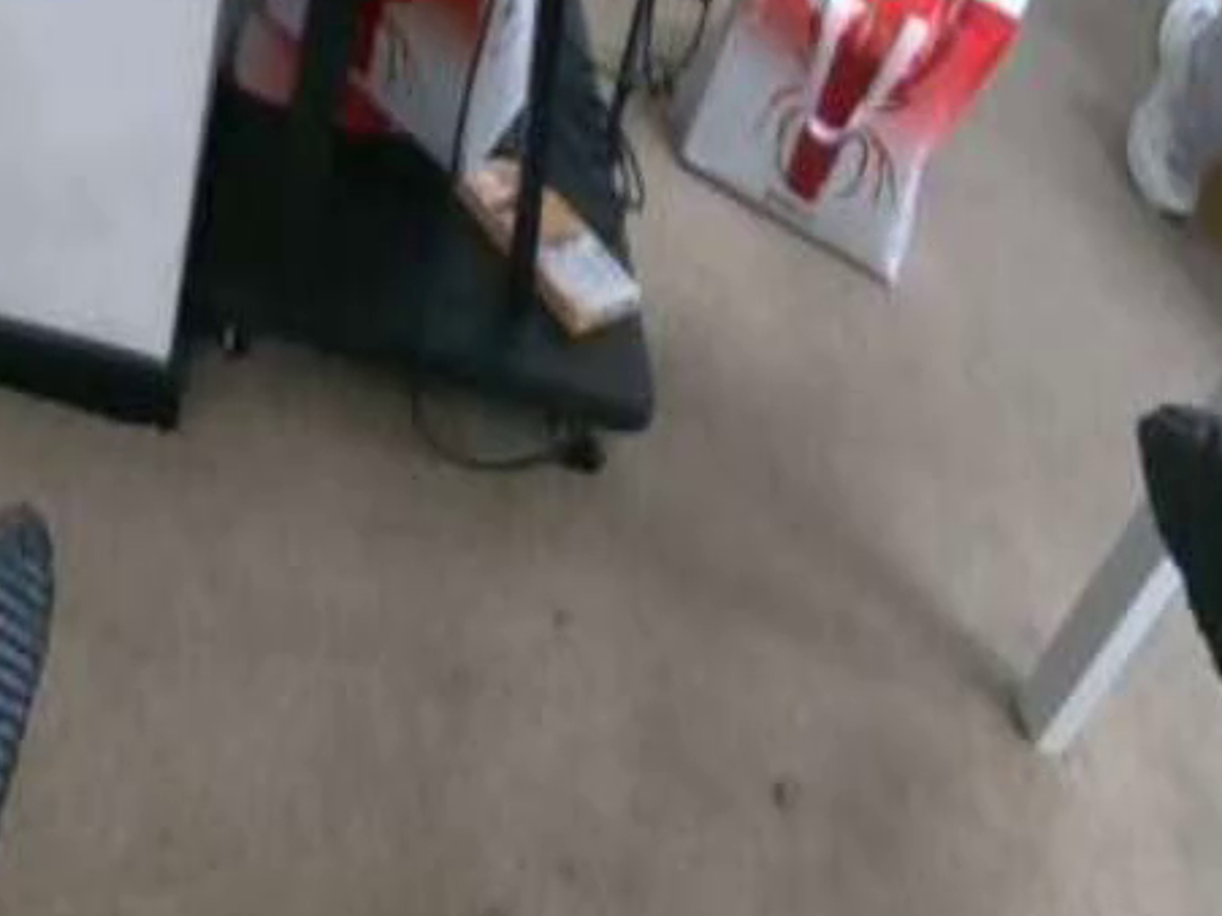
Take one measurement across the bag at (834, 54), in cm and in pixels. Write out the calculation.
Actual size ≈ 27.0 cm
Edges: (729, 3), (960, 117)
Size in the image = √((960 − 729)² + (117 − 3)²) = 258 px
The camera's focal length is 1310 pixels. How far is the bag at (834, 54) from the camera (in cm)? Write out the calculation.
Depth = focal length × actual size ÷ size in the image = 1310 × 27.0 ÷ 258 = 137.1 cm
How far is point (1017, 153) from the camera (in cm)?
194.8
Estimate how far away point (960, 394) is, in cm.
145.2
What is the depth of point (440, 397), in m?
1.151
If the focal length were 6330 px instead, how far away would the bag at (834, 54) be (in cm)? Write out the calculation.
Depth = focal length × actual size ÷ size in the image = 6330 × 27.0 ÷ 258 = 662.4 cm
